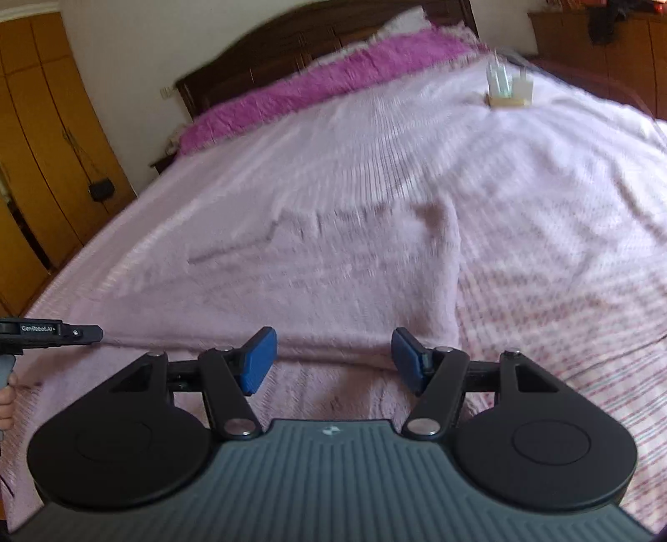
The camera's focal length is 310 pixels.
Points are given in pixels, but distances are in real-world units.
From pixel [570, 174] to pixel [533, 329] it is 227 mm.
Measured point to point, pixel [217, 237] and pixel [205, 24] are 2194 mm apart.
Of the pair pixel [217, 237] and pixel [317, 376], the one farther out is pixel [217, 237].
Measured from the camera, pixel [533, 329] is 153 mm away.
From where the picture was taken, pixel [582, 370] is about 115 mm away.
